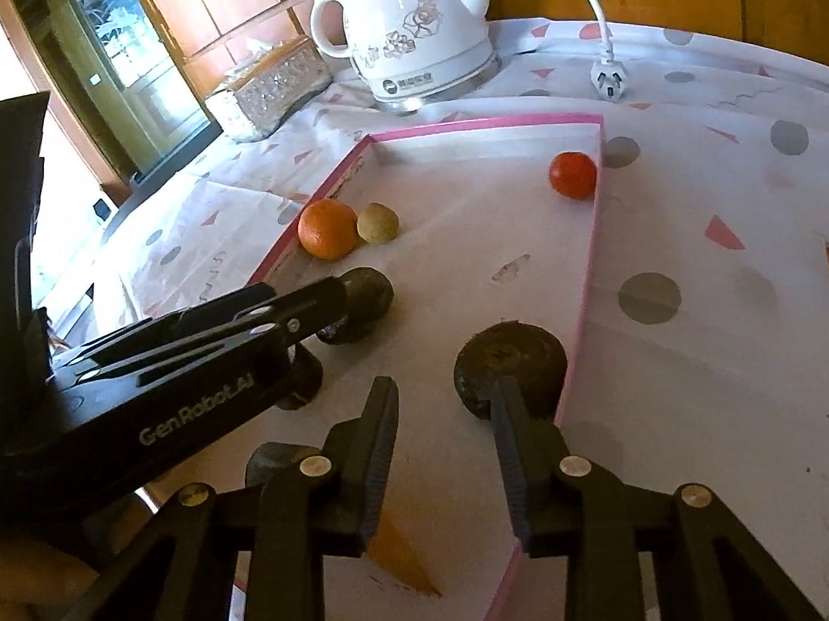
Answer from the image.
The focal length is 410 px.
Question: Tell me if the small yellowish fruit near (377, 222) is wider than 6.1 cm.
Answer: No.

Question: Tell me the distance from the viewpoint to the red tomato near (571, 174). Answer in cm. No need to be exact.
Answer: Somewhere near 21 cm.

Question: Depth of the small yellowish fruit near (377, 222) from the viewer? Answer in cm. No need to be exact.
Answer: Roughly 24 cm.

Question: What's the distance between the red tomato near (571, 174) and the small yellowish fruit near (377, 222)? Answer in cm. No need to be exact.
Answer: They're about 11 cm apart.

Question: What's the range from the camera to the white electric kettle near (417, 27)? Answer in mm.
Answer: Somewhere near 330 mm.

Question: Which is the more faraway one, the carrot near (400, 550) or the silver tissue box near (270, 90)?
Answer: The silver tissue box sits farther back.

